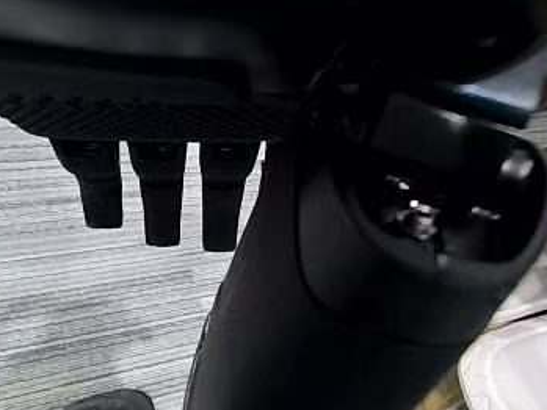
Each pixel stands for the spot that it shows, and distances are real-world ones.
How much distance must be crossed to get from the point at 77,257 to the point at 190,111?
1.631 feet

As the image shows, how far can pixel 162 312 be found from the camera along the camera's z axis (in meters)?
0.544

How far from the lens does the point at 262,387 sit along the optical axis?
73mm

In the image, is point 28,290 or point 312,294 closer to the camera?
point 312,294

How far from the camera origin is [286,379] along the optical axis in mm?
70

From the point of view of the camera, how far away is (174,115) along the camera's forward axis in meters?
0.075

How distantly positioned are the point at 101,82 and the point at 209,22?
17mm

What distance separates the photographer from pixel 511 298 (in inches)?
15.26

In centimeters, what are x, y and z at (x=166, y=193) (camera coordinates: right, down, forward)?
(-3.5, -0.4, 15.4)

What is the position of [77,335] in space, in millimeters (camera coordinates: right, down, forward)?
(-216, 145, 496)

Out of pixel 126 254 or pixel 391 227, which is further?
pixel 126 254

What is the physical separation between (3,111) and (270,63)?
0.046 m

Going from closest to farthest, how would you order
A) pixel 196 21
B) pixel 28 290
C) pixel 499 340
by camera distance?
pixel 196 21 < pixel 499 340 < pixel 28 290

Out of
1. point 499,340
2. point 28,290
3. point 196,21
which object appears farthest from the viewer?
point 28,290

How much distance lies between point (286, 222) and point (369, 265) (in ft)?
0.040

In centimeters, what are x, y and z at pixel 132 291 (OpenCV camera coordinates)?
(-16.4, 10.2, 53.4)

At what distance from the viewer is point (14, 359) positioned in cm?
46.4

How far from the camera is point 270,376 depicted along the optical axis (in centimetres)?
7.1

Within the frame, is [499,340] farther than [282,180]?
Yes

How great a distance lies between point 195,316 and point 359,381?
1.697 feet

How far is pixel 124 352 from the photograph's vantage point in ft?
1.681

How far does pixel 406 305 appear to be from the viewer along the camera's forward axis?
5.8 cm

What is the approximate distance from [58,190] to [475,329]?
0.541m
